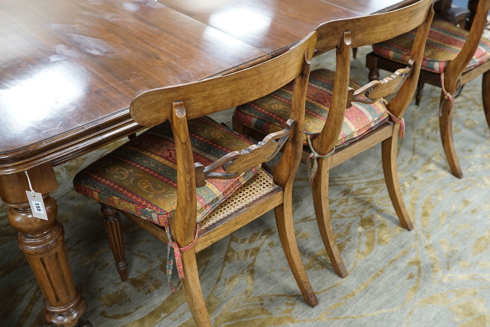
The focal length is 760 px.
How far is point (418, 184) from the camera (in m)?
2.80
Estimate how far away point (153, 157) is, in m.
2.07
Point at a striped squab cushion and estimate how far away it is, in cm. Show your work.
Pixel: (157, 171)
Endpoints: (76, 190), (250, 143)
Size in pixels = √((250 − 76)² + (190 − 143)²) = 180 px
Actual size ≈ 48.2 cm
Distance = focal length × actual size / size in pixels = 760 × 48.2 / 180 = 203.5 cm
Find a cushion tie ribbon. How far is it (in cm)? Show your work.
Pixel: (177, 256)
Endpoints: (170, 288), (196, 223)
Size in pixels = √((196 − 170)² + (288 − 223)²) = 70 px
Actual size ≈ 17.8 cm
Distance = focal length × actual size / size in pixels = 760 × 17.8 / 70 = 193.3 cm
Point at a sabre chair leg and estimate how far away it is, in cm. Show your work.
Pixel: (324, 215)
Endpoints: (316, 159), (336, 274)
Size in pixels = √((336 − 316)² + (274 − 159)²) = 117 px
Actual size ≈ 36.1 cm
Distance = focal length × actual size / size in pixels = 760 × 36.1 / 117 = 234.5 cm
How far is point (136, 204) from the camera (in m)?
1.94
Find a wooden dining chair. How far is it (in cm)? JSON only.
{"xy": [348, 108], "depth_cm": 222.2}
